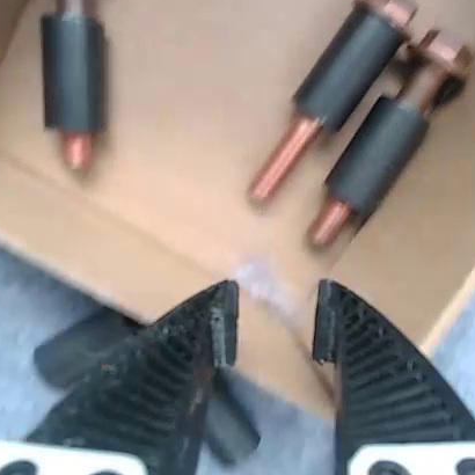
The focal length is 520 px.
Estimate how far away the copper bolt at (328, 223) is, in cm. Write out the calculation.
True span ≈ 1.7 cm
Edge pixels: (314, 245), (344, 202)
Span in pixels = √((344 − 314)² + (245 − 202)²) = 52 px
Depth = focal length × true span / span in pixels = 520 × 1.7 / 52 = 17.0 cm
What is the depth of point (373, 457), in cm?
7.2
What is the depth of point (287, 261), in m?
0.17
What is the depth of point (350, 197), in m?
0.16
